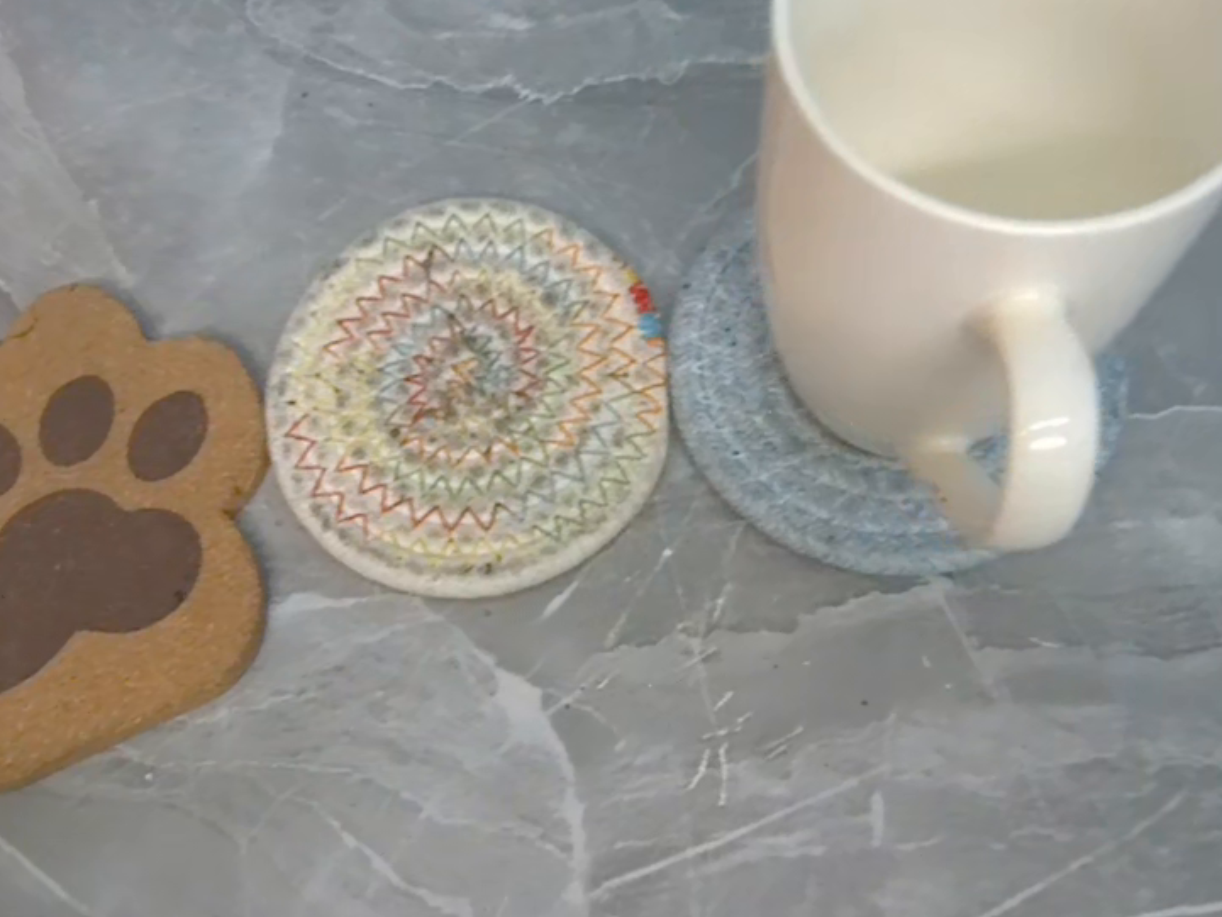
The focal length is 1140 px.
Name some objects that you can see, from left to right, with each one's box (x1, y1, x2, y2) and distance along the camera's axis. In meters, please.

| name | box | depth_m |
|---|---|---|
| multicolored woven coaster | [268, 198, 668, 598] | 0.288 |
| blue-gray round coaster | [669, 227, 1127, 578] | 0.279 |

